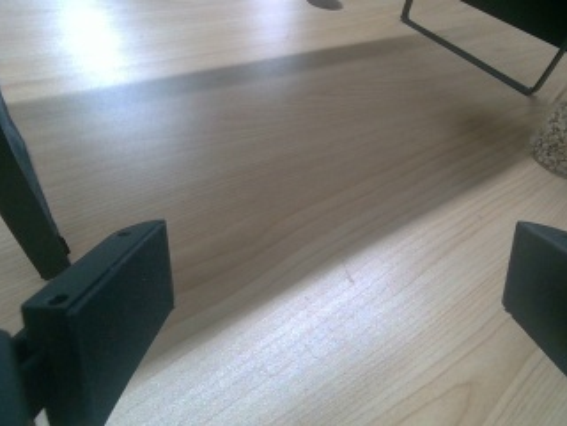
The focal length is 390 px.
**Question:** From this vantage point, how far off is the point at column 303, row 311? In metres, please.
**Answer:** about 0.175 metres

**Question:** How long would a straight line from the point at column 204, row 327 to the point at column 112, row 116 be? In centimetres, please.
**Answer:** about 16.9 centimetres

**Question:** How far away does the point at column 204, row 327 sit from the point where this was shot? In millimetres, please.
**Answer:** about 166 millimetres

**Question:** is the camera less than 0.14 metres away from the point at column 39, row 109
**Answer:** no

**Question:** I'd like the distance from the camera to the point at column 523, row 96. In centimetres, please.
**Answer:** about 35.1 centimetres

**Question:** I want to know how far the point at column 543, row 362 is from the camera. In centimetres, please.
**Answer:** about 16.7 centimetres

